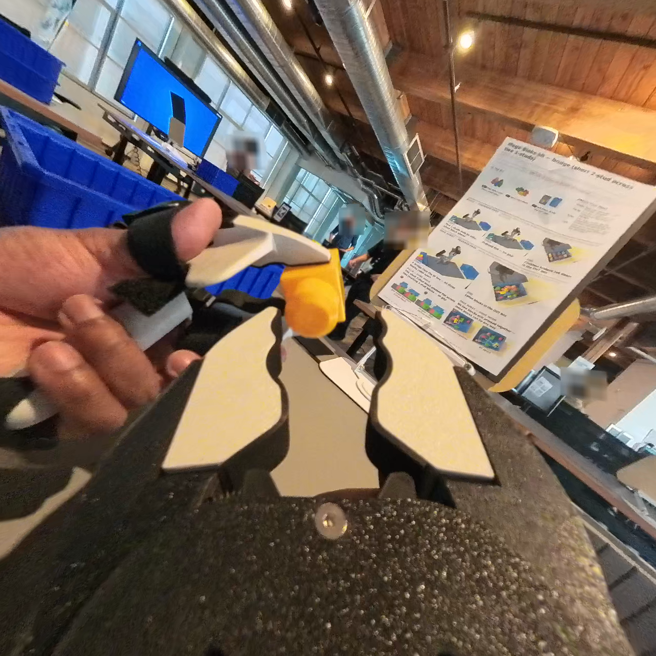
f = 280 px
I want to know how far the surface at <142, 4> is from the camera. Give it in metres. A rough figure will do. Around 4.91 metres.
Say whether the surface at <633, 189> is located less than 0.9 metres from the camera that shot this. Yep.
